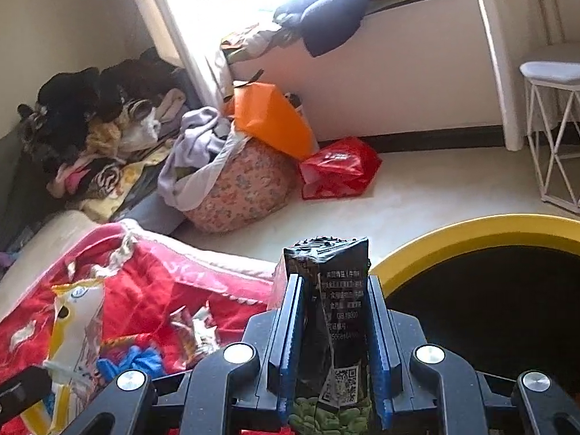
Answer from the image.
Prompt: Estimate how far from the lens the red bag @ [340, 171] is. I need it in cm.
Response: 144.6

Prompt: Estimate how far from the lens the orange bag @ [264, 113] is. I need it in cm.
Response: 144.6

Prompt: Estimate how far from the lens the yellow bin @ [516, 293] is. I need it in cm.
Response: 27.6

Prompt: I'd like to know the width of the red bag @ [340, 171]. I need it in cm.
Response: 35.4

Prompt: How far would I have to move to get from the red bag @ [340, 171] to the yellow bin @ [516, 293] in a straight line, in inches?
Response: 47.0

